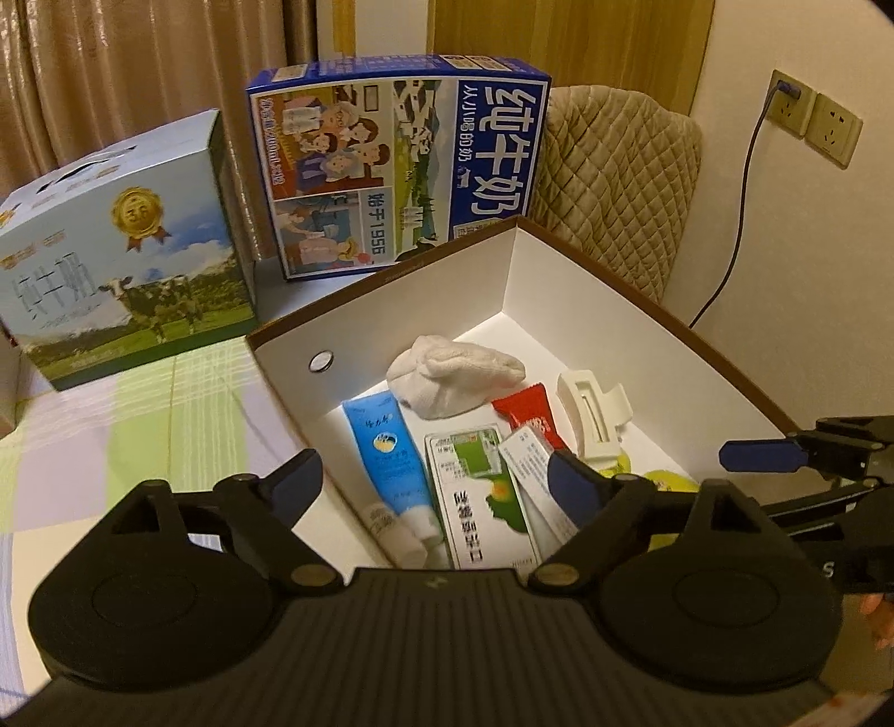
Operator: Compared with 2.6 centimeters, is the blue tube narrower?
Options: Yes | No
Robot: No
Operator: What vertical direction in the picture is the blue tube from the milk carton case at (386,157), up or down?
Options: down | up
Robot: down
